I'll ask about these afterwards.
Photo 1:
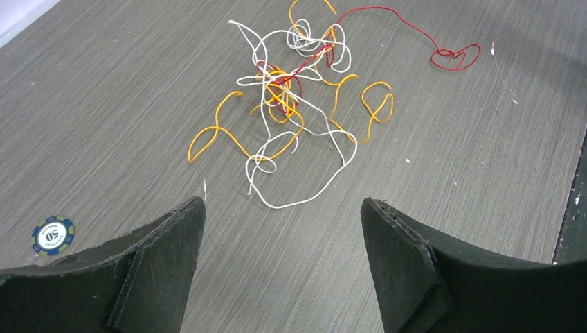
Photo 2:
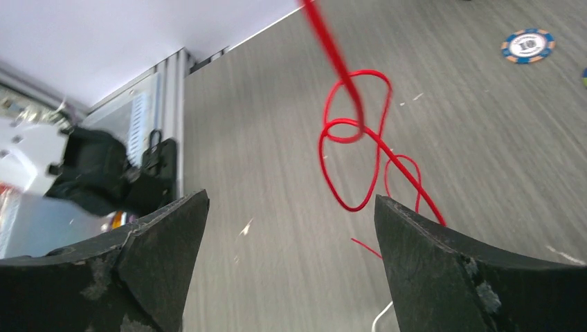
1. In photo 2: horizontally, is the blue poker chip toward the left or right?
right
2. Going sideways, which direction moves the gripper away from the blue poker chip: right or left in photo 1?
right
